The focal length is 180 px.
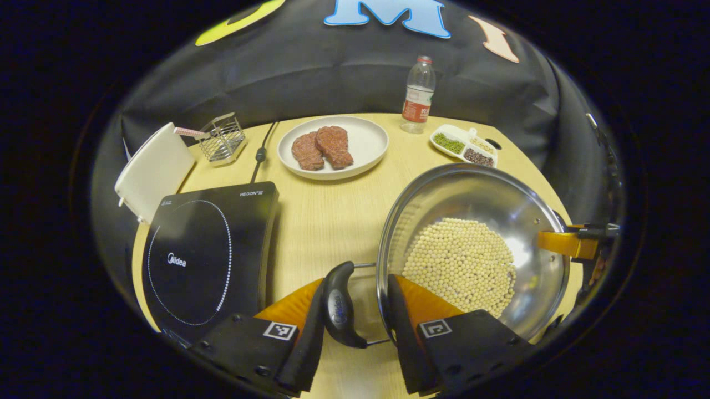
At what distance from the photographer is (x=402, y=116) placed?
1.167ft

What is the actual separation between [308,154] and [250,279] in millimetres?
240

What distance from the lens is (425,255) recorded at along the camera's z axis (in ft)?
0.620

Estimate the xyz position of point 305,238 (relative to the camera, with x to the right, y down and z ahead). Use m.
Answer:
(-0.062, 0.055, 0.219)

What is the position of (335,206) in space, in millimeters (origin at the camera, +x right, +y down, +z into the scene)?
(-25, 10, 250)

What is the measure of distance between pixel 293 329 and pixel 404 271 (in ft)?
0.478

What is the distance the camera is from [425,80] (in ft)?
0.849

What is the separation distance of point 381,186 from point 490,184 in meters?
0.167

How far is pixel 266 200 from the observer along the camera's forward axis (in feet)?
0.644

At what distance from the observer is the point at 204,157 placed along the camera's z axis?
13.98 inches

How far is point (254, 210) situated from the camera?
7.35 inches

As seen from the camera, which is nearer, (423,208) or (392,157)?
(423,208)

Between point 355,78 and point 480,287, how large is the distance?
543 millimetres

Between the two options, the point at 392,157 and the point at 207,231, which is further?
the point at 392,157

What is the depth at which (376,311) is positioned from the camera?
0.527ft

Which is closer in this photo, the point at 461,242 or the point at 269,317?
the point at 269,317

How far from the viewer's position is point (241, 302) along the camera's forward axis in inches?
4.55

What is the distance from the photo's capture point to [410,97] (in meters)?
0.305

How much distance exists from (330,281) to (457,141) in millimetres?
394

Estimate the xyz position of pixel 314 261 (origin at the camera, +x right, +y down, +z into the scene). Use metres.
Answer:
(-0.046, 0.083, 0.198)

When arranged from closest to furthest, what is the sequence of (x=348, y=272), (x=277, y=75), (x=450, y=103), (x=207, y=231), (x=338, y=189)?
(x=348, y=272), (x=207, y=231), (x=338, y=189), (x=277, y=75), (x=450, y=103)

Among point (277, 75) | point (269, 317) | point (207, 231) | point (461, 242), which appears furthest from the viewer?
point (277, 75)

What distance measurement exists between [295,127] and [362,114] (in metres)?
0.201
